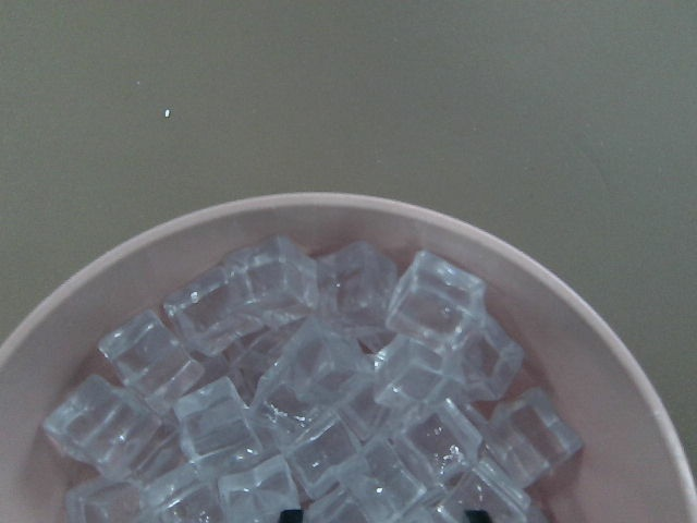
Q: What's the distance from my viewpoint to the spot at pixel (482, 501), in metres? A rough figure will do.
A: Approx. 0.17 m
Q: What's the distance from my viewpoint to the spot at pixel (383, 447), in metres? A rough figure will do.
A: Approx. 0.17 m
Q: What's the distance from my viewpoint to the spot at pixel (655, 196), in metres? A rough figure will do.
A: Approx. 0.24 m
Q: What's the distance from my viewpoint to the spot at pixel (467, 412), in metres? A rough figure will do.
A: Approx. 0.17 m
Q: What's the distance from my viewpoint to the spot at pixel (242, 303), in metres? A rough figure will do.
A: Approx. 0.17 m
